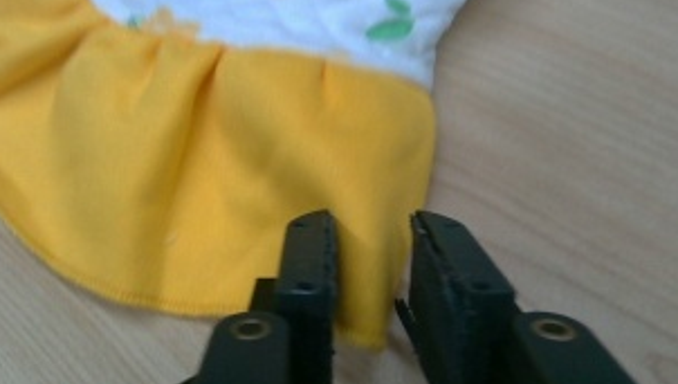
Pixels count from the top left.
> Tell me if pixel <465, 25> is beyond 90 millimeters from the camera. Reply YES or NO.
YES
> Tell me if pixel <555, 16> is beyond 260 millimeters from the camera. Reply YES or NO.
NO
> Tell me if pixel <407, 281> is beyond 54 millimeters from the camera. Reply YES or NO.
YES
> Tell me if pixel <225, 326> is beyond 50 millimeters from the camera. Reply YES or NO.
YES
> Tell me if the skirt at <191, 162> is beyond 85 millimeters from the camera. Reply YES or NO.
YES
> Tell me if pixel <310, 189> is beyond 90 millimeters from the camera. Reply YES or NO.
YES
